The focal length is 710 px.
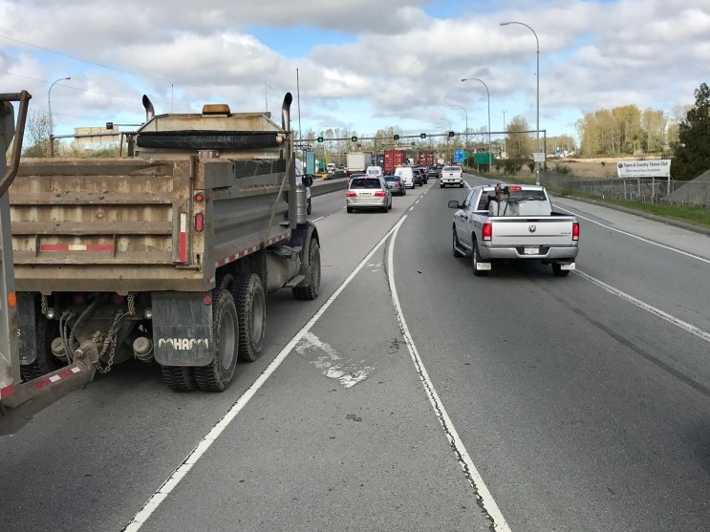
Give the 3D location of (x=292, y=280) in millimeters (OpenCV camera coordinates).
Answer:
(-909, 209, 10319)

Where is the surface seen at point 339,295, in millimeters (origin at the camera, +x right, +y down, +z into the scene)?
(-260, 502, 11984)

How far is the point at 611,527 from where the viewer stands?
13.7 feet

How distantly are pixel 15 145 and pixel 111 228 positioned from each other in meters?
2.56

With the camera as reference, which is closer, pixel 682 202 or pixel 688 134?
pixel 682 202

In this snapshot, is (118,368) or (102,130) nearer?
(118,368)

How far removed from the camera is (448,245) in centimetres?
1945

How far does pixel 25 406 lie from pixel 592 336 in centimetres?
698

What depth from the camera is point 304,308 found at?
35.7 ft

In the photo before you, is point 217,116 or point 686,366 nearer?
point 686,366

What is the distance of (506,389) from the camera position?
6.77 m

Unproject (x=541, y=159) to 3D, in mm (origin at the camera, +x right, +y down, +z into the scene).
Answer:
(14845, -8455, 56465)

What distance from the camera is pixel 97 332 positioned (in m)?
6.28

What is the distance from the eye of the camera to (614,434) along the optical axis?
18.6 ft

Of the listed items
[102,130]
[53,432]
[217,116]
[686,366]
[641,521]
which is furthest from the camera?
[102,130]

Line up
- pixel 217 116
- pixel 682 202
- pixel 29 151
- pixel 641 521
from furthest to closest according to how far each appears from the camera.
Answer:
1. pixel 682 202
2. pixel 29 151
3. pixel 217 116
4. pixel 641 521

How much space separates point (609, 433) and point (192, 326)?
359 cm

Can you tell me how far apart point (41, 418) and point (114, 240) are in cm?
170

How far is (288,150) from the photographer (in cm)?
972

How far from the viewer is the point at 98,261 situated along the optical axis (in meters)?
5.94

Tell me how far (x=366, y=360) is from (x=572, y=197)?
4134 cm

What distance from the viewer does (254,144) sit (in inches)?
384

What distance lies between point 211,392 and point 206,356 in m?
0.70
